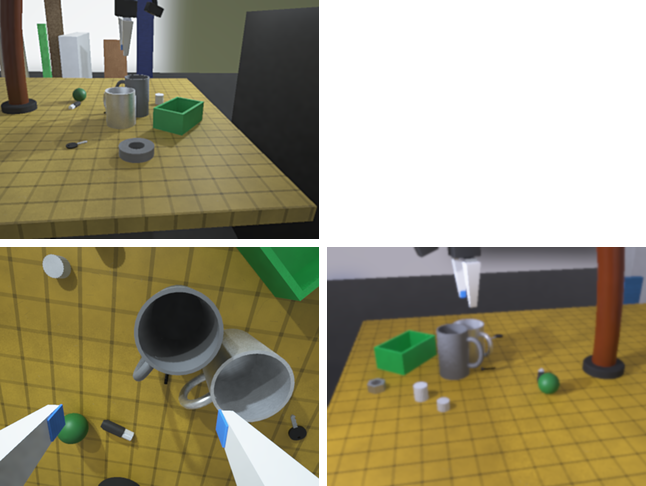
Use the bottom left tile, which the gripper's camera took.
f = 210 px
Prompt: Need to align with the cap @ (56,266): what's my horizontal and vertical correction?
Response: Left 10.2 cm, then up 8.7 cm.

Prompt: To aim at the mug @ (177,332), must I shift up or down in what my camera sees?
Response: Up.

Prompt: In the gripper's frame, what is the left/right and up/down move toward the key @ (296,430)?
Response: Right 20.1 cm, then down 12.3 cm.

Prompt: Given the gripper's current pointing direction, how far ahead of the fingertips is the mug @ (177,332)?
Response: 15.9 cm.

Prompt: To center the plug @ (116,429) on the gripper's axis, what sideways and vertical motion is required?
Response: Left 5.5 cm, then down 12.9 cm.

Prompt: How far is the ball @ (73,428) from the fingertips, broken down into sideways, up-down and forward-back?
Response: Left 10.6 cm, then down 11.1 cm, then forward 13.8 cm.

Prompt: How far ahead, along the approach direction, is the cap @ (56,266) from the gripper fingers?
Response: 15.0 cm.

